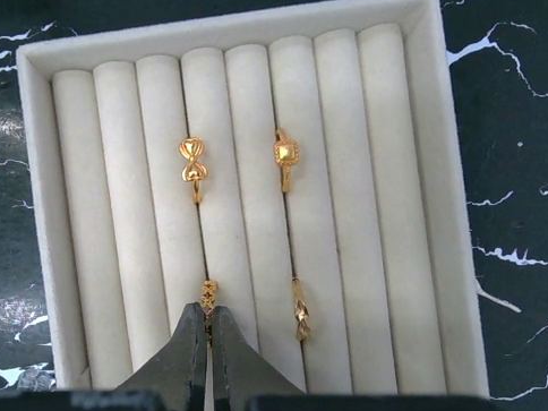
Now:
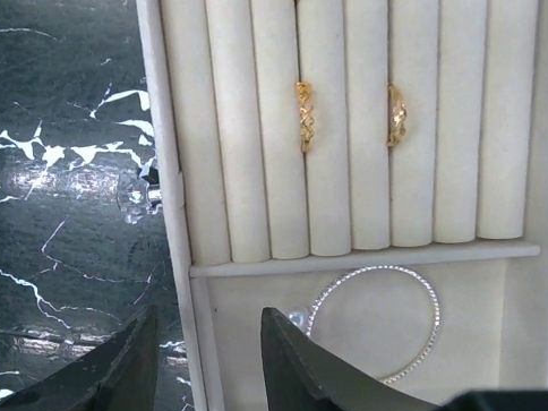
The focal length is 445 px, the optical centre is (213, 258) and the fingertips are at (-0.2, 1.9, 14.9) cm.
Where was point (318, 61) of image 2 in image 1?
[221, 259]
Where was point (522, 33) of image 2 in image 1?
[414, 233]
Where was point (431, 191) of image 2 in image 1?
[350, 384]
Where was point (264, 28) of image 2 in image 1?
[166, 231]
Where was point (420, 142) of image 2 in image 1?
[331, 336]
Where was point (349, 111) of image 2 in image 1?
[256, 306]
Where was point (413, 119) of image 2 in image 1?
[320, 314]
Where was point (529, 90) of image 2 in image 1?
[430, 283]
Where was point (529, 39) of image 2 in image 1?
[420, 238]
